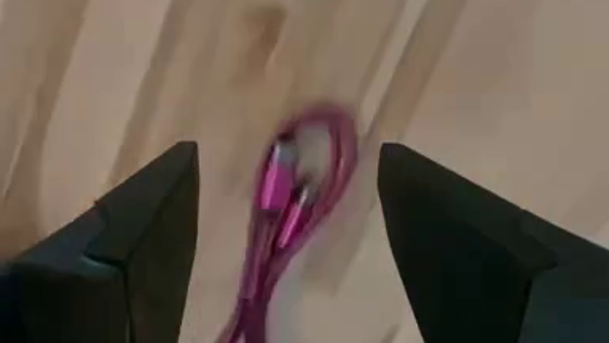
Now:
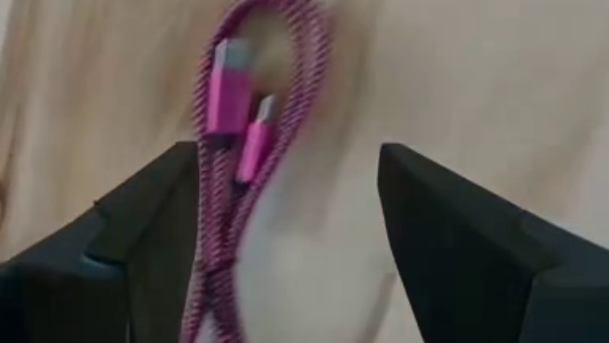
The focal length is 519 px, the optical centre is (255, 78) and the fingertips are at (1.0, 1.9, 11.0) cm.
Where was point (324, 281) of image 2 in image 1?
[338, 330]
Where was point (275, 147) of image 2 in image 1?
[307, 223]
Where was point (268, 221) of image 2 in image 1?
[298, 278]
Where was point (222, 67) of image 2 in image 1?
[277, 160]
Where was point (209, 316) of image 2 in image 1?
[244, 339]
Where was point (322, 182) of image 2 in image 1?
[344, 254]
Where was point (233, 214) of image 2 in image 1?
[269, 270]
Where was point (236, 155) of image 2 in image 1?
[278, 227]
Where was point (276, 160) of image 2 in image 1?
[307, 233]
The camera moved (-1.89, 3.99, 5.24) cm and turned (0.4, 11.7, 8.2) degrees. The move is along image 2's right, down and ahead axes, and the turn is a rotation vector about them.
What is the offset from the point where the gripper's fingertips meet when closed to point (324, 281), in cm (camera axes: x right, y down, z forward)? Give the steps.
Same point in image 1: (338, 330)
Lens distortion: small
Without the rotation = (338, 330) rotated by (-0.4, -11.7, -8.2) degrees = (266, 323)
Shift in x = 266 − 324 = -58 px
Pixels from centre = 266 − 255 = 11 px
Depth = (focal length × move right − pixels from centre × move ahead) / shift = (519 × (-1.89) − 11 × 5.24) / (-58) = (-980.91 − 57.64) / (-58) = -1038.55 / (-58) = 17.9 cm
Right of the camera = (x − centre x) × depth / focal length = (324 − 255) × 17.9 / 519 = 2.4 cm
Down from the camera = (y − centre y) × depth / focal length = (281 − 78) × 17.9 / 519 = 7.0 cm
From the fingertips = (right, down, depth) − fingertips = (2.4, 7.0, 17.9) − (1.0, 1.9, 11.0) = (1.4, 5.1, 6.9) cm
Between the fingers? no
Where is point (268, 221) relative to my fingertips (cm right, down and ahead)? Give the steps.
Same point in image 1: (298, 278)
Lens distortion: small
Without the rotation = (298, 278) rotated by (-0.4, -11.7, -8.2) degrees = (220, 281)
Shift in y = 281 − 221 = 60 px
Pixels from centre = 281 − 78 = 203 px
Depth = (focal length × move down − pixels from centre × move ahead) / shift = (519 × 3.99 − 203 × 5.24) / 60 = (2070.81 − 1063.72) / 60 = 1007.09 / 60 = 16.8 cm
Right of the camera = (x − centre x) × depth / focal length = (268 − 255) × 16.8 / 519 = 0.4 cm
Down from the camera = (y − centre y) × depth / focal length = (221 − 78) × 16.8 / 519 = 4.6 cm
From the fingertips = (right, down, depth) − fingertips = (0.4, 4.6, 16.8) − (1.0, 1.9, 11.0) = (-0.6, 2.7, 5.8) cm
Between the fingers? no
